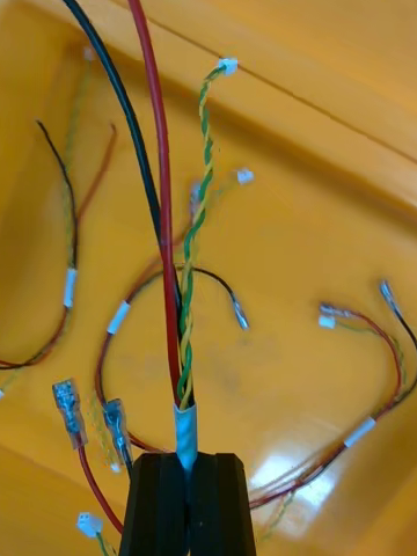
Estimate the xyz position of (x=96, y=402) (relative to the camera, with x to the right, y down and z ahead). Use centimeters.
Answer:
(-7.3, 8.1, 30.1)

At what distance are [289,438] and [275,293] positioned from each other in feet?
0.324

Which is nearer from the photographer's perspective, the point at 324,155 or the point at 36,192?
the point at 324,155

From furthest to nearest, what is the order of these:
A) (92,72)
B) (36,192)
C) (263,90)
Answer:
(36,192)
(92,72)
(263,90)

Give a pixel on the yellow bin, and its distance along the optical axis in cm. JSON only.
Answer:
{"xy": [306, 257], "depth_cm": 25.8}

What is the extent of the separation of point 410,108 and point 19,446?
322mm

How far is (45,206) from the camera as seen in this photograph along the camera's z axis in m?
0.261

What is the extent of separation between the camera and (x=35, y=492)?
1.016 feet

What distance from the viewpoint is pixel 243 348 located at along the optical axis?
0.280 m

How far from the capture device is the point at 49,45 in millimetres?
214

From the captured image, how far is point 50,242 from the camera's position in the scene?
268 millimetres

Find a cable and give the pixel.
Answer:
(165, 199)

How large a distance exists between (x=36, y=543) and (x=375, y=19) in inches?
13.80

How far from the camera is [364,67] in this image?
22.3 centimetres

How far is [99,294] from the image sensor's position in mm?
276

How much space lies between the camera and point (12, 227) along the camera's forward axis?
0.877ft

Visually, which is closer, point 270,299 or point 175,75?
point 175,75

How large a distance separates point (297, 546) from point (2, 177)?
0.307m

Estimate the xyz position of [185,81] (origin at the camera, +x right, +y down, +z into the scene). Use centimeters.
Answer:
(-0.9, -7.7, 17.3)
